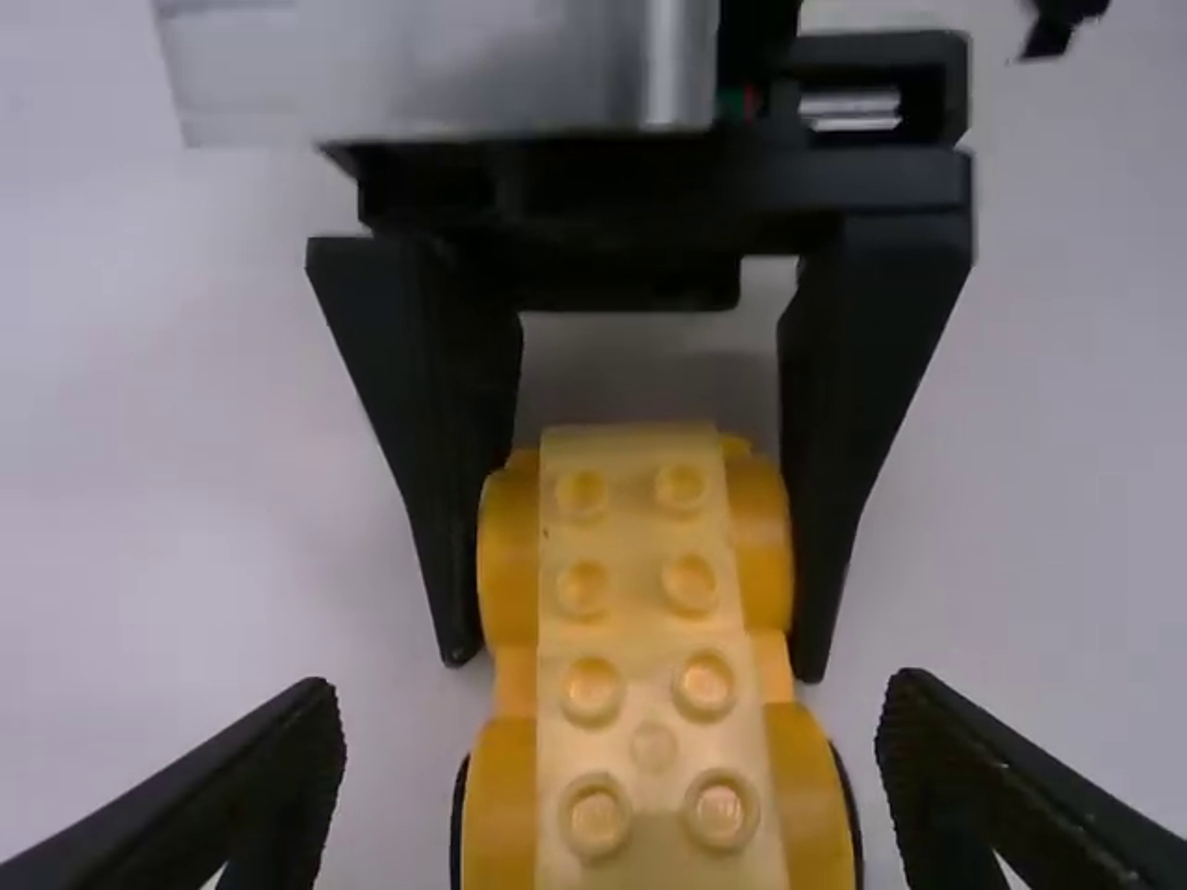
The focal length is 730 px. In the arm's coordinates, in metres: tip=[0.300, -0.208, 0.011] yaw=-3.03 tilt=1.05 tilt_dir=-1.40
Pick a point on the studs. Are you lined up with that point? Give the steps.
Studs: pixel (594, 690)
Going straight down, the gripper lands at: (619, 730)
Gap right in the image ≈ -0.003 m
Gap up in the image ≈ 0.006 m
Image right, in the arm's axes = (cos(yaw), sin(yaw)) = (cos(-3.03), sin(-3.03)) = (-0.994, -0.111)
Image up, in the arm's axes = (-sin(yaw), cos(yaw)) = (0.111, -0.994)
Move = gap right * image right + gap up * image up = -0.003 * (-0.994, -0.111) + 0.006 * (0.111, -0.994) = (0.004, -0.006) m
Goal = tip + move = (0.300, -0.208) + (0.004, -0.006) = (0.304, -0.214) m
Length of the move = sqrt(0.004^2 + (-0.006)^2) = 0.007 m
Lined up (within 0.02 m)? 0.007 < 0.02, so yes
